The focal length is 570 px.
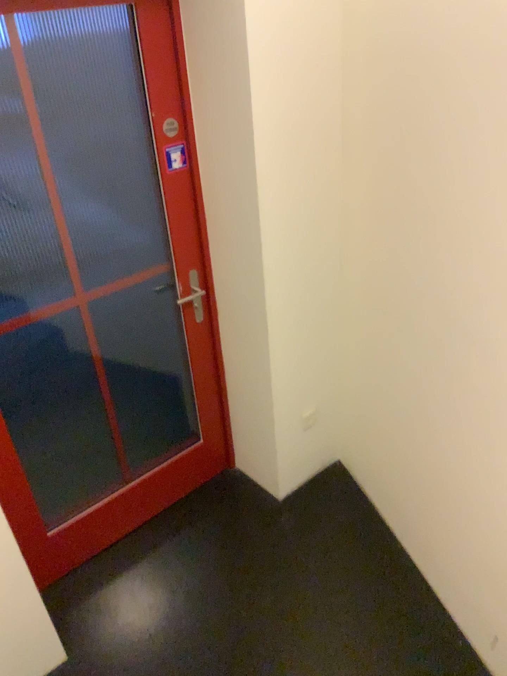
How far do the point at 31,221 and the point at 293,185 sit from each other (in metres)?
2.06

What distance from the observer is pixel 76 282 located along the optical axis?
204cm

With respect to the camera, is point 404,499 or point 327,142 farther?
point 404,499

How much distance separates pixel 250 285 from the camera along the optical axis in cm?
204

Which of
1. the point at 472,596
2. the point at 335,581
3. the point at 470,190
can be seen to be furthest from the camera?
the point at 335,581

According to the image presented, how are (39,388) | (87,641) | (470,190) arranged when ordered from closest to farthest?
(470,190) < (87,641) < (39,388)

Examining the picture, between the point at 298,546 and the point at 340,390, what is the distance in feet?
2.24

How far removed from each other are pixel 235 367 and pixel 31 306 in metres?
1.78

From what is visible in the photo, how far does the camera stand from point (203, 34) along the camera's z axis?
5.65 ft

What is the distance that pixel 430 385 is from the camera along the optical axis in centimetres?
179

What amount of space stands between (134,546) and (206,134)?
1682 millimetres

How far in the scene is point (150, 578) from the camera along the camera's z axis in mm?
2256

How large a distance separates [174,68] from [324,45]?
1.60ft

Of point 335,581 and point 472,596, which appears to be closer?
point 472,596

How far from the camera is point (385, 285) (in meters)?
1.92

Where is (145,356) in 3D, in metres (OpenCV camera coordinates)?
(-0.67, 0.16, 3.55)

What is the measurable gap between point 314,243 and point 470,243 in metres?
0.72

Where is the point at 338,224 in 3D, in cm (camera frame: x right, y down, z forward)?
(32, -40, 212)

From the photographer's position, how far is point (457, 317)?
157cm

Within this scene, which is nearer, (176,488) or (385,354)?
(385,354)

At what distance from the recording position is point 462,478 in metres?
1.73

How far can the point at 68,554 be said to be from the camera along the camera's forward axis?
89.6 inches

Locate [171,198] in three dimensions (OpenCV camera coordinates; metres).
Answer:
(-0.29, -0.48, 2.05)
